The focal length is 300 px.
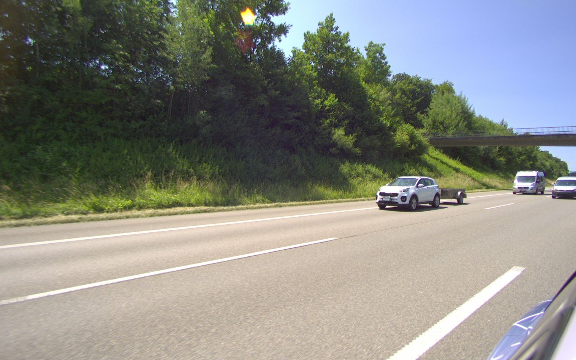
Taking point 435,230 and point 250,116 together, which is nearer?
point 435,230

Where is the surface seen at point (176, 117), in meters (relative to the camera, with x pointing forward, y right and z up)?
(20.64, -7.76, 4.18)

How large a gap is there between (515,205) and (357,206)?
9.02 metres

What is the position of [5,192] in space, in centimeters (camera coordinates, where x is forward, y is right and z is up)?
(1152, -1105, -46)

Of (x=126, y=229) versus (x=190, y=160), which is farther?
(x=190, y=160)

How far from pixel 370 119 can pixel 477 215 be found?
88.4 feet

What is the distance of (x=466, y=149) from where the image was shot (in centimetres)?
6270

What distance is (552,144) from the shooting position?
4459 centimetres

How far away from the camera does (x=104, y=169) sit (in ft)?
49.9

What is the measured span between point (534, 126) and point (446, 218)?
4473cm

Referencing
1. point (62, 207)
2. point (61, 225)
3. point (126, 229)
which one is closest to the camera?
point (126, 229)

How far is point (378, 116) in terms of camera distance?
3752cm

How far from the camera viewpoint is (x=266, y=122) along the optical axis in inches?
975

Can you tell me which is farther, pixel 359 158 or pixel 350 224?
pixel 359 158

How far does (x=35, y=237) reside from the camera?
7415mm

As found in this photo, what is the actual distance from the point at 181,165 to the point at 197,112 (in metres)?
5.64

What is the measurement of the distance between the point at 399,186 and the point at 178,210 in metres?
10.5

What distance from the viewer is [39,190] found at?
12423mm

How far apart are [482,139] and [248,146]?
42.6m

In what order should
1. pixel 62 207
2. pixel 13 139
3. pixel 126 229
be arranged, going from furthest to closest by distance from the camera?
pixel 13 139
pixel 62 207
pixel 126 229

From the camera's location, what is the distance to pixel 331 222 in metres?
10.0

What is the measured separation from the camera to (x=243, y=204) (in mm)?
16901

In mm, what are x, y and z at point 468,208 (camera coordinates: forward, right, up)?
(15297, 9201, -1384)
